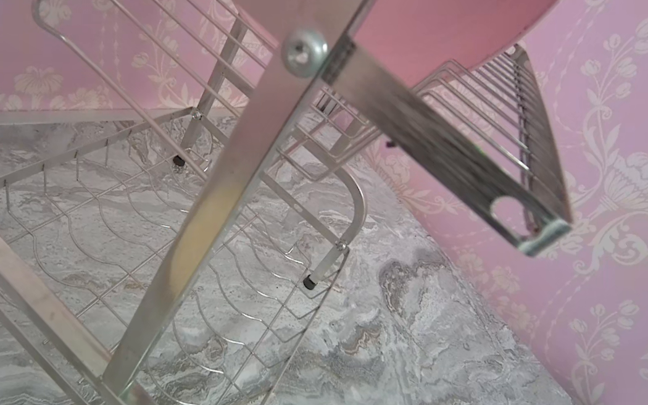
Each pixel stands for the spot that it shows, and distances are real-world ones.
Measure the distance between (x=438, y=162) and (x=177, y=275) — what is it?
0.09 metres

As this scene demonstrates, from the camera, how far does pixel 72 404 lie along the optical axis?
0.977 feet

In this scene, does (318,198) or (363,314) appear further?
(318,198)

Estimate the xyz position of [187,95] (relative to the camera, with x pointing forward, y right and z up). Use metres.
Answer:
(0.626, -0.214, 0.157)

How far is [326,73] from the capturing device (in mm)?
97

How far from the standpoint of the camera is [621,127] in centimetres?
68.4

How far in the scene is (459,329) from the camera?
2.186ft

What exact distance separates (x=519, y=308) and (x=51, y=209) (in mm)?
774

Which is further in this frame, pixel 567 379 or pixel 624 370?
pixel 567 379

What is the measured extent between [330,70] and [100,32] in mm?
478

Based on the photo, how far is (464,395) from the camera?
1.882ft

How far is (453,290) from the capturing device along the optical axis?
0.73 m

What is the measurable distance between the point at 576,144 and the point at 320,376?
55.2cm

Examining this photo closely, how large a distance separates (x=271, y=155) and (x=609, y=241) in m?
0.76

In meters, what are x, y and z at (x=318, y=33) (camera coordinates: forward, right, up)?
(0.093, -0.002, 0.035)

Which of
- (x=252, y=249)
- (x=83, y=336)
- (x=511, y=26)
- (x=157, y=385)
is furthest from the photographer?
(x=252, y=249)

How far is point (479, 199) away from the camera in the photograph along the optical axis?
0.349ft

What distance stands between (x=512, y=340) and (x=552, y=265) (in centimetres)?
14.3

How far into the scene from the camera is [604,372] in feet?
2.46

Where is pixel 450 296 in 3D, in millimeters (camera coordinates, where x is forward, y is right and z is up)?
(716, 204, -145)

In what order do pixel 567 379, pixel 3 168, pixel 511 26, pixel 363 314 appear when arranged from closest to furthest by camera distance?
pixel 511 26, pixel 3 168, pixel 363 314, pixel 567 379

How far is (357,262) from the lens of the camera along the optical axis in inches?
24.77
